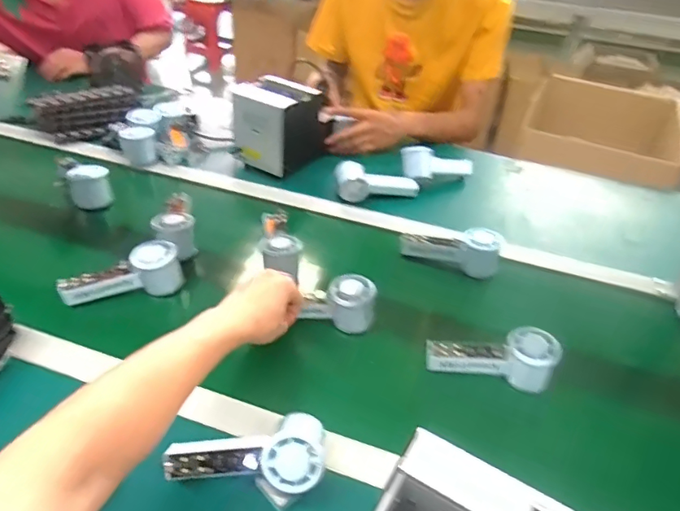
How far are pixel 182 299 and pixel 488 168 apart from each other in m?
0.69

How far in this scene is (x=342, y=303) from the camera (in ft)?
2.07

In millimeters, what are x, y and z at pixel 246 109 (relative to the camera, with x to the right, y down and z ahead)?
(-179, -279, 939)

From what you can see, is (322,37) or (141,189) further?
(322,37)

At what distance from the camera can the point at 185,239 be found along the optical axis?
0.74 m

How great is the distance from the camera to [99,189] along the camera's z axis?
848mm

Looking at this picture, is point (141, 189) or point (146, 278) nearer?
point (146, 278)

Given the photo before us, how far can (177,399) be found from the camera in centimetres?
42.4

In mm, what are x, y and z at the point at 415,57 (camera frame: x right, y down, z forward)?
(187, -491, 1219)

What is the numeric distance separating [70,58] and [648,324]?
4.812 ft

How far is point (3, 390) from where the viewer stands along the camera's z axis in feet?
1.87

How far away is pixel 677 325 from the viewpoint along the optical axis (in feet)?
2.64

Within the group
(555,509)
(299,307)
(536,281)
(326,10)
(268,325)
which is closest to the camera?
(555,509)

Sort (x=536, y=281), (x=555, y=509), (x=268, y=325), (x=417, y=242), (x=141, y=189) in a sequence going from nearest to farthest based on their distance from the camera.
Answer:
1. (x=555, y=509)
2. (x=268, y=325)
3. (x=417, y=242)
4. (x=536, y=281)
5. (x=141, y=189)

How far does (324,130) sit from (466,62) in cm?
41.5

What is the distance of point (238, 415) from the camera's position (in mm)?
535

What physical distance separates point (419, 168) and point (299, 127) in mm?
244

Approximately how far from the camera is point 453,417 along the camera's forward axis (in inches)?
27.08

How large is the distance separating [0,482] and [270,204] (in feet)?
2.12

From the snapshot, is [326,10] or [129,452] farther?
[326,10]

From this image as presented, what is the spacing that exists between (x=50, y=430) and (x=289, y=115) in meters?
0.70

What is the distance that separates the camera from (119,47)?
1224 millimetres

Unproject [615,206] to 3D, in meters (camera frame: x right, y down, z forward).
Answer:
(0.570, -0.102, 1.018)
